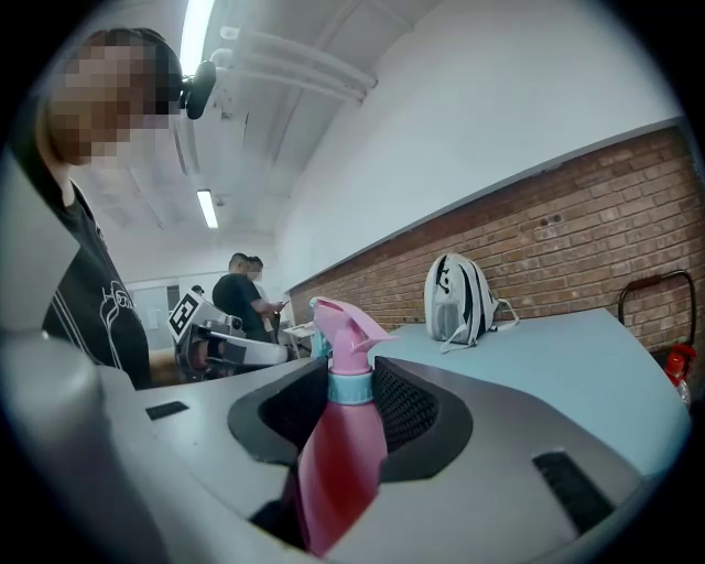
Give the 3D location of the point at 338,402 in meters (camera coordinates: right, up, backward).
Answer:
(-0.009, -0.079, -0.091)

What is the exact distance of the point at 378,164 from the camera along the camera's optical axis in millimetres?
1128

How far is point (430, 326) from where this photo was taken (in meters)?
0.755

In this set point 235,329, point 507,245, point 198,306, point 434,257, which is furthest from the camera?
point 434,257

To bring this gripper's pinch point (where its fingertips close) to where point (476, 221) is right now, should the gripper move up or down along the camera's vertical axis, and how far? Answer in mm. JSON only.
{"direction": "up", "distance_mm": 370}

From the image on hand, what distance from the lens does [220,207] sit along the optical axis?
8.464 ft

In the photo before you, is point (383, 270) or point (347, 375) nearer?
point (347, 375)

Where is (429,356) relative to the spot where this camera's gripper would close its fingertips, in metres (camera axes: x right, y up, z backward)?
(0.325, -0.275, -0.519)

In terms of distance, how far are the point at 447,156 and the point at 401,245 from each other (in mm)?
675

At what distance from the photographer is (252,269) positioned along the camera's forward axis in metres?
1.660

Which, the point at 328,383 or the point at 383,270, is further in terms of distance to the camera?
the point at 383,270

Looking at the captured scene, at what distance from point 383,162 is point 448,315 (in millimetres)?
1128

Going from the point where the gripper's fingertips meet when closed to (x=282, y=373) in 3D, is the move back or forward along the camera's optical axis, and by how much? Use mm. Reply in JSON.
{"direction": "back", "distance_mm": 34}

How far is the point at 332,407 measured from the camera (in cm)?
9.1

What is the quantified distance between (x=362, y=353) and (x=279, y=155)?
8.985 feet

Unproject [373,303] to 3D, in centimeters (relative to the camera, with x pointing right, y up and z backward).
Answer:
(19.7, -23.9, -155.6)

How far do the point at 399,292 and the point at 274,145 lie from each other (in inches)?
94.16

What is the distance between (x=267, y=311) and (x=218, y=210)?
9.587 feet

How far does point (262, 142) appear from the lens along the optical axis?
1.638 meters

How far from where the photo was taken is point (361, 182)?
1.298 metres

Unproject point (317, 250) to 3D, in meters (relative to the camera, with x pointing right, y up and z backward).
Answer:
(-0.449, 0.351, -2.068)

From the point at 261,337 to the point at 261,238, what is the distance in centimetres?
343.7

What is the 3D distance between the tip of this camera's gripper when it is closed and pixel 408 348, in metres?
0.775

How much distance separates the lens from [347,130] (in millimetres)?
1352

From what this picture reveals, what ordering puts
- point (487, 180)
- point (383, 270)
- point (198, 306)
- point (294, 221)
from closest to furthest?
point (198, 306) → point (487, 180) → point (383, 270) → point (294, 221)

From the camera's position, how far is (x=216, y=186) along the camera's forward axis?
2058mm

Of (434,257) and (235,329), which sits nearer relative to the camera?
(235,329)
